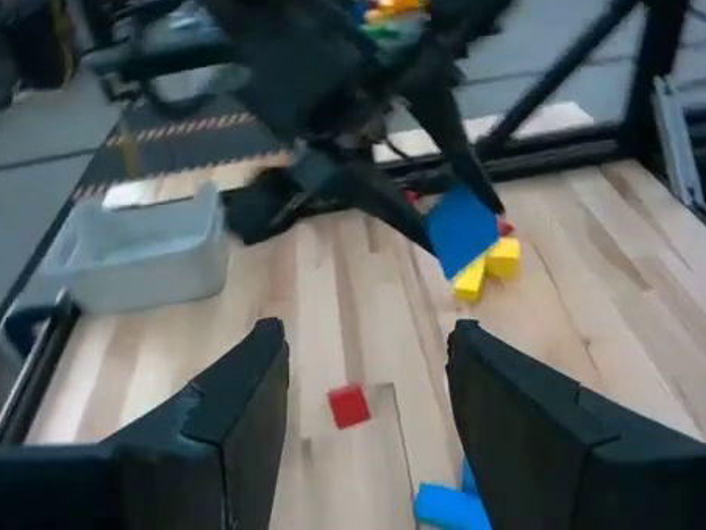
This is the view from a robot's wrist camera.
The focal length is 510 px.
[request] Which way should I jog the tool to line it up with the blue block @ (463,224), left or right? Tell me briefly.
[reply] Hmm, right.
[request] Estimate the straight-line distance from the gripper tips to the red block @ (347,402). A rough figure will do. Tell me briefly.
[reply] About 0.36 m from the red block @ (347,402).
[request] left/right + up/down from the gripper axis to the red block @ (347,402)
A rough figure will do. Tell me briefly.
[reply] Shift 0.01 m right and 0.22 m down.
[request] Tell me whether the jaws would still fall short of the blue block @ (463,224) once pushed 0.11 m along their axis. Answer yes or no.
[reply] Yes
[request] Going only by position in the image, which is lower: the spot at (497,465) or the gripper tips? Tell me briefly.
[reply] The spot at (497,465) is lower in the image.
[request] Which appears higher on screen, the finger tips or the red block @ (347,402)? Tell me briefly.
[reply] The finger tips are higher in the picture.
